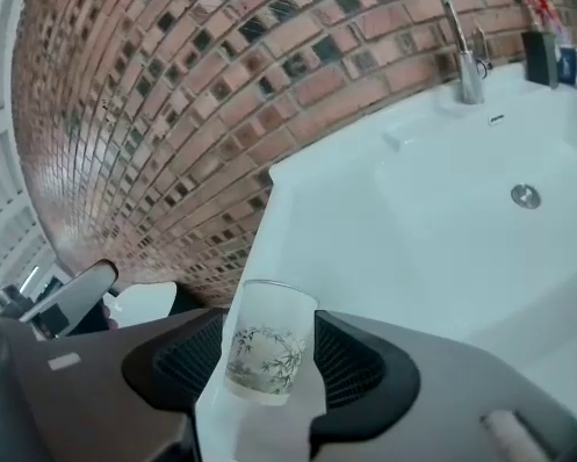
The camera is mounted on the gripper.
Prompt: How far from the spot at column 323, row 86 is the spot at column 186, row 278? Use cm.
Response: 121.4 cm

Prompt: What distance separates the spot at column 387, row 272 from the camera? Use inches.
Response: 6.5 in

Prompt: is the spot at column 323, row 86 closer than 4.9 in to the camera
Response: Nope

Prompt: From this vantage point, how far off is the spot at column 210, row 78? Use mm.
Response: 299 mm

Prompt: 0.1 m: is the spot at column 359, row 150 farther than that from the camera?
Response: Yep

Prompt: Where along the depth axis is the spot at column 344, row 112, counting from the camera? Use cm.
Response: 34.0 cm

